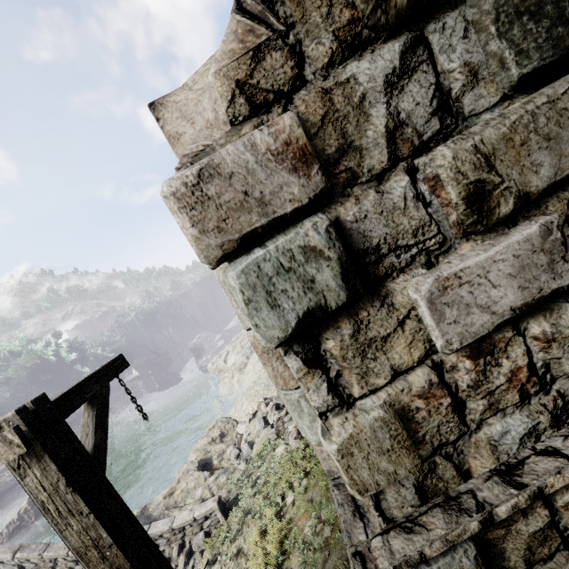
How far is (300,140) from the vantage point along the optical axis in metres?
1.62

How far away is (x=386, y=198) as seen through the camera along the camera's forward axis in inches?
68.2

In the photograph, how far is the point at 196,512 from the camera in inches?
303

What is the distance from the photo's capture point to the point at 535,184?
5.62 ft

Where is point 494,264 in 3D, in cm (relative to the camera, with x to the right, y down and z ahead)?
(130, -12, 175)

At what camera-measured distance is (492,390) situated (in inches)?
76.0

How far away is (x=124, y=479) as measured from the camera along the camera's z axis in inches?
688

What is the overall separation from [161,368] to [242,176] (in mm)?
52060

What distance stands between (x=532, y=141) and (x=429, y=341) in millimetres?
1336

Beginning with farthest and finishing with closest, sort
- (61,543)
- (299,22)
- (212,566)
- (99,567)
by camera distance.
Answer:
(61,543) > (212,566) > (99,567) > (299,22)

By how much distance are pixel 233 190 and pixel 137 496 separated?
1871cm

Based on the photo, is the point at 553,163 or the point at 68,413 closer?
the point at 553,163

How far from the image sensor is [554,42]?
161 cm

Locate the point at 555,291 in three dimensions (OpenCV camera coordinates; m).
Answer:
(1.71, 0.04, 1.80)

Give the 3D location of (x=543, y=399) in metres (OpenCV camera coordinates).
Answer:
(1.79, 0.79, 1.96)

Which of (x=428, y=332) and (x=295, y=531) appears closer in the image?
(x=428, y=332)

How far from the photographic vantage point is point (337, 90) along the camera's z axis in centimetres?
164

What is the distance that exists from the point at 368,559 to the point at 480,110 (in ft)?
9.62

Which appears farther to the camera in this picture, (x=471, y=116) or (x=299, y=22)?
(x=471, y=116)

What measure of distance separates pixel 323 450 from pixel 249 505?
633 centimetres

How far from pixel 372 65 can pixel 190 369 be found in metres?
41.8

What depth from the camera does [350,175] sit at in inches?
67.1

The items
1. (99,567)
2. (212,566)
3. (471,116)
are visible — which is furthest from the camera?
(212,566)
